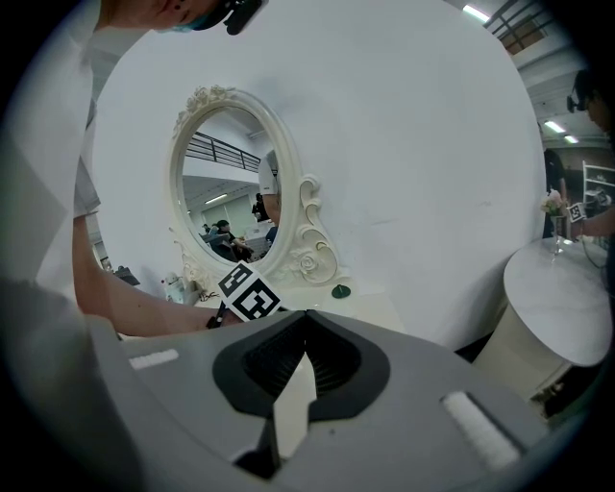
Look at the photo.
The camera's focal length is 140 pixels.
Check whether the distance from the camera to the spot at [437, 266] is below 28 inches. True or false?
True.
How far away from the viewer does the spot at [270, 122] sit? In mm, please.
Around 320 millimetres.
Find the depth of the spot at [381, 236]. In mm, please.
Around 414 millimetres.
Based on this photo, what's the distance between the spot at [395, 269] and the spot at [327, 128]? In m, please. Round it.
Around 0.48 metres.
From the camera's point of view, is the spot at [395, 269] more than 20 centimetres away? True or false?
True.
